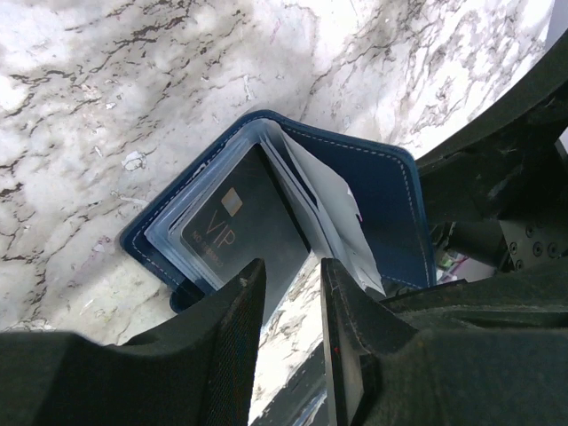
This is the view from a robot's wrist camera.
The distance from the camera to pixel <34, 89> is 11.7 cm.
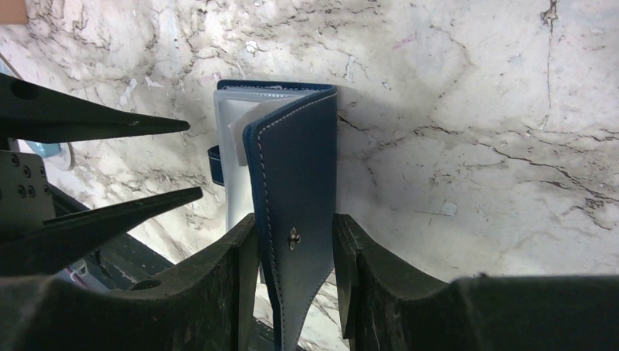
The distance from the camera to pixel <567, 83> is 11.5 cm.
